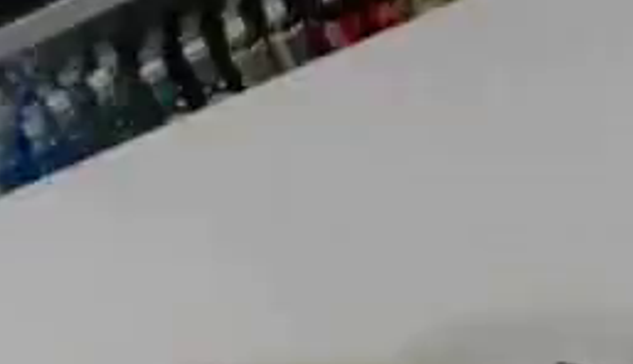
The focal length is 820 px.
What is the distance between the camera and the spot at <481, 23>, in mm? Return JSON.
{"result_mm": 481}

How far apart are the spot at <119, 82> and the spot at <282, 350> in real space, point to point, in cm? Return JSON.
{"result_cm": 105.3}

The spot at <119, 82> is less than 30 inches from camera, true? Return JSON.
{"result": false}

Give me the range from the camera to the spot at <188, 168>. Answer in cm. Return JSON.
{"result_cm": 49.0}

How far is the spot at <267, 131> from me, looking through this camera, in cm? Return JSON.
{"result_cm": 48.5}

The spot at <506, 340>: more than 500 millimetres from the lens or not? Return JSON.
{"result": false}

